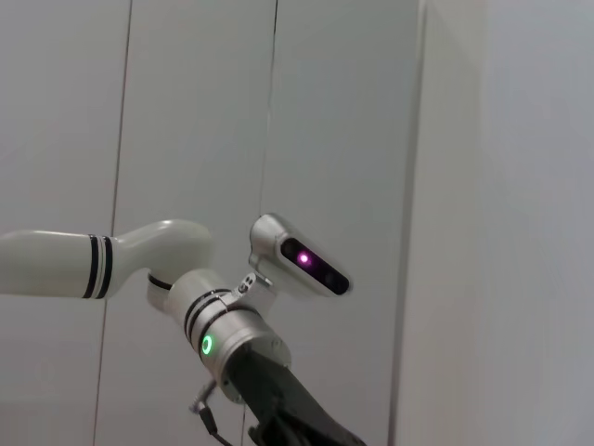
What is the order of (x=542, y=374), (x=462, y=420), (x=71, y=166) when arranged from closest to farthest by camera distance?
(x=542, y=374), (x=462, y=420), (x=71, y=166)

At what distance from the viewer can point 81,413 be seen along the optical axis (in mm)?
1384

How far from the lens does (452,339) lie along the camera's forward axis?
1.088m

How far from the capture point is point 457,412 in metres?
1.044

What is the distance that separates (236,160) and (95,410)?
70.1 centimetres

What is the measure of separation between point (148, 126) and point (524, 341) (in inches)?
38.27

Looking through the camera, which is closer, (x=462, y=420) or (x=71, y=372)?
(x=462, y=420)

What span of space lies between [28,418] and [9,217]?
19.26 inches

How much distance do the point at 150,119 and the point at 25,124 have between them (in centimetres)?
29.2

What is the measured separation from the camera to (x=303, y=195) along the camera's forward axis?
4.568ft

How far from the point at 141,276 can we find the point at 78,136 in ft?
1.209

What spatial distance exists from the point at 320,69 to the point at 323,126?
14.1cm

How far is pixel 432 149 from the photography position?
126.3 cm

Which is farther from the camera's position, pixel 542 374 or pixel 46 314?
pixel 46 314

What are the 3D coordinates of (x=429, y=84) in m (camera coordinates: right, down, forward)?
(0.292, -0.328, 1.309)

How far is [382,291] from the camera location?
1.405 metres

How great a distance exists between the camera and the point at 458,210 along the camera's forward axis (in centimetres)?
109.5

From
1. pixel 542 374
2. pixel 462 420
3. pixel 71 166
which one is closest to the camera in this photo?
pixel 542 374

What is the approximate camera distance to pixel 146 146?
1370 millimetres

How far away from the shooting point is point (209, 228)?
1.381 meters

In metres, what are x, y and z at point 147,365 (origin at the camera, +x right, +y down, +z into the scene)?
(-0.383, 0.343, 1.385)

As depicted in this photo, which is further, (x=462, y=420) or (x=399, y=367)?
(x=399, y=367)

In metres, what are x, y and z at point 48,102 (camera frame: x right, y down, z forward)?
(-0.607, -0.292, 1.352)
